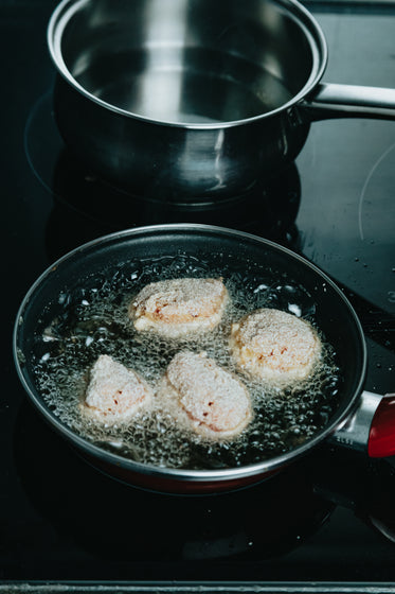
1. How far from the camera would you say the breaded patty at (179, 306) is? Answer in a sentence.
From where the picture was taken, the breaded patty at (179, 306) is about 82.3 centimetres away.
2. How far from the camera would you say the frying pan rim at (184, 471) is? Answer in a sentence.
From where the picture was taken, the frying pan rim at (184, 471) is about 69.8 centimetres away.
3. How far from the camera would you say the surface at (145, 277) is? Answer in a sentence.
From where the picture was taken, the surface at (145, 277) is about 86.5 centimetres away.
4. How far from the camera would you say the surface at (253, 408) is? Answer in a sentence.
From where the picture was taken, the surface at (253, 408) is about 77.4 centimetres away.
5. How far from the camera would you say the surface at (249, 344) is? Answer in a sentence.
From where the picture was taken, the surface at (249, 344) is about 80.2 centimetres away.
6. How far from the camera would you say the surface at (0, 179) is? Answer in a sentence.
From where the picture was taken, the surface at (0, 179) is about 101.7 centimetres away.
